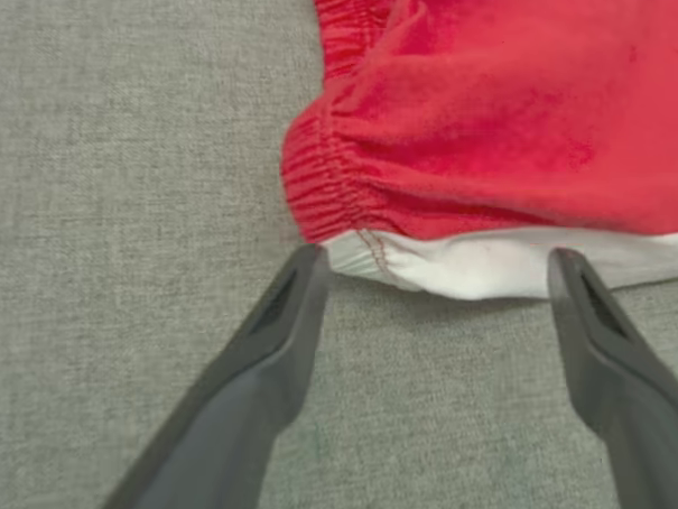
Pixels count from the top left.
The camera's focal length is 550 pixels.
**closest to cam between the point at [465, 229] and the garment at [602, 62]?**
The point at [465, 229].

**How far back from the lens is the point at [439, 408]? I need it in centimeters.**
14.1 centimetres.

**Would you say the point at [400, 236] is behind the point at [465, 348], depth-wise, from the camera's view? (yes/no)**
No.

